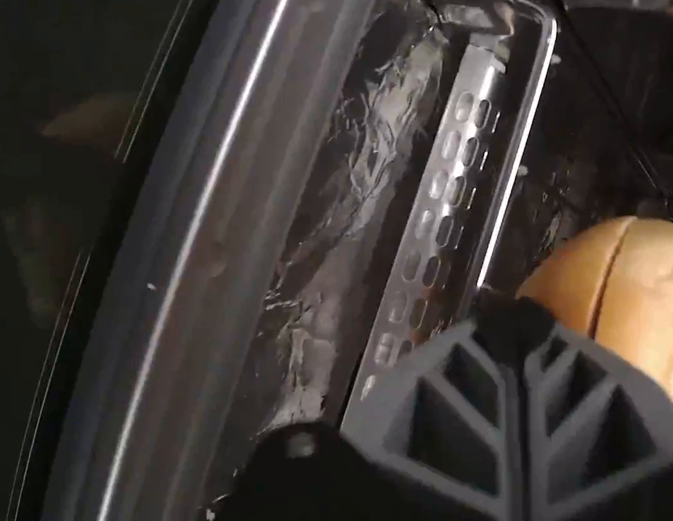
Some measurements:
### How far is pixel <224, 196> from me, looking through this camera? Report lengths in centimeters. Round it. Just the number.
14

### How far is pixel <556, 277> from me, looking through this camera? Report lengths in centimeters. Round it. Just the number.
12

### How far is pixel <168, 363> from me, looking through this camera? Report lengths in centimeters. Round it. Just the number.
14

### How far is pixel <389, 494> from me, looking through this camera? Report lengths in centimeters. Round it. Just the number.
7

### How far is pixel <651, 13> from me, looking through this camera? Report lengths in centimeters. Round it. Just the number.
13

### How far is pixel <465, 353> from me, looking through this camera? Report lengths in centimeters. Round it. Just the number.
10

